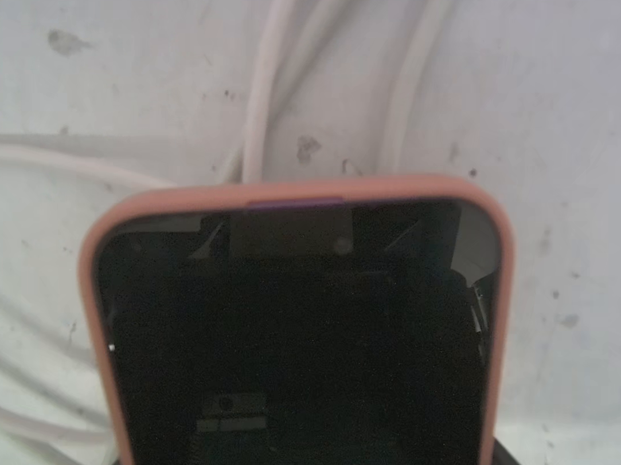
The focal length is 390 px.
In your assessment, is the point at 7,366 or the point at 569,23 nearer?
the point at 569,23

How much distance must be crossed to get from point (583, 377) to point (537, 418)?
0.015 metres

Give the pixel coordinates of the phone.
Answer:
(294, 367)

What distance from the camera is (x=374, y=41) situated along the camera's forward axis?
0.251 ft

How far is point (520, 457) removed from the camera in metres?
0.106

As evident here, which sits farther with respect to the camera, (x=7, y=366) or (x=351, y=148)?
(x=7, y=366)

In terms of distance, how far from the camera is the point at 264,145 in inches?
3.29

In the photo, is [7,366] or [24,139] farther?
[7,366]

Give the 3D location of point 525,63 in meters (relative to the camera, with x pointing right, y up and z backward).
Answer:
(0.041, 0.031, -0.077)

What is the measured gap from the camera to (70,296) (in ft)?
0.323

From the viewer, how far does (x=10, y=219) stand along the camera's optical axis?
0.092 metres

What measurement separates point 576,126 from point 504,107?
1.5 centimetres

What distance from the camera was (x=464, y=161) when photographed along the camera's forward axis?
8.3cm

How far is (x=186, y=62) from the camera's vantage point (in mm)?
79

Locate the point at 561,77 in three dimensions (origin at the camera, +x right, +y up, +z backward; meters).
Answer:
(0.048, 0.028, -0.077)

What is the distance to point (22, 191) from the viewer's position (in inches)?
3.54

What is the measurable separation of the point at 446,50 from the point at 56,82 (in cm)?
8.2
